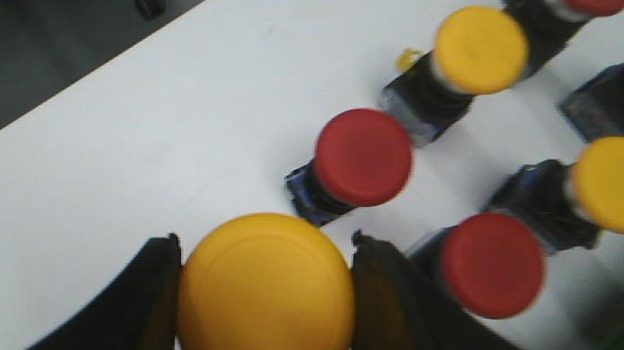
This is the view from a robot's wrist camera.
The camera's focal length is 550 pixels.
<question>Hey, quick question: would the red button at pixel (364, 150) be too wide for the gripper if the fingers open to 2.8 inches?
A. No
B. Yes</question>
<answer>A</answer>
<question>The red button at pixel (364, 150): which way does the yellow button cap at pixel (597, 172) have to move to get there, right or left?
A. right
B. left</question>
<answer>B</answer>
